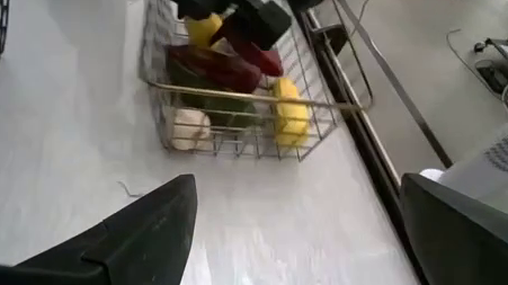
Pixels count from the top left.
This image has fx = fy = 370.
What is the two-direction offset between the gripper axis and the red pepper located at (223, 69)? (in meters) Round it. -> 0.06 m to the left; 0.03 m down
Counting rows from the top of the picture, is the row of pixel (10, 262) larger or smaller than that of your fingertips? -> larger
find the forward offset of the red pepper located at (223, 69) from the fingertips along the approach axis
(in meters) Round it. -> 0.34 m
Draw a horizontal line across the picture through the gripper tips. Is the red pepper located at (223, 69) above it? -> yes
